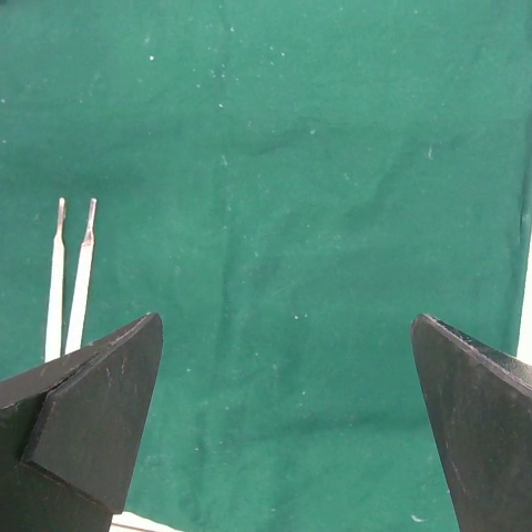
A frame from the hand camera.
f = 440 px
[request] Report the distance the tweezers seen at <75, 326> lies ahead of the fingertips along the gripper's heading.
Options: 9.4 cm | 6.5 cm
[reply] 9.4 cm
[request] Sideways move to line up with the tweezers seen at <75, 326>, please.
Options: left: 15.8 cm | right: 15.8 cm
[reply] left: 15.8 cm
